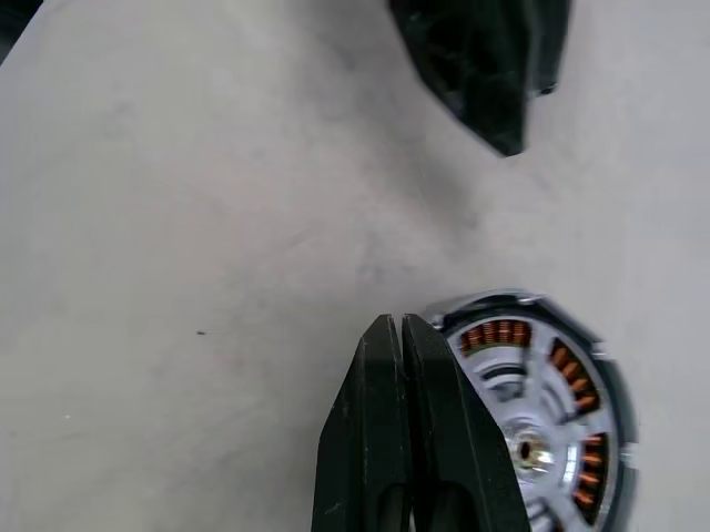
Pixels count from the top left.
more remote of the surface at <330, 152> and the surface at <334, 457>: the surface at <330, 152>
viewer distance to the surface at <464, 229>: 0.139 meters
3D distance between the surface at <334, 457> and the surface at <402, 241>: 0.077 meters
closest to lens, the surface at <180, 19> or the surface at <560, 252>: the surface at <180, 19>
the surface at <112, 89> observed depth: 0.116 meters
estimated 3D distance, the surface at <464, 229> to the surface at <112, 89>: 0.109 meters
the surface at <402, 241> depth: 0.131 meters
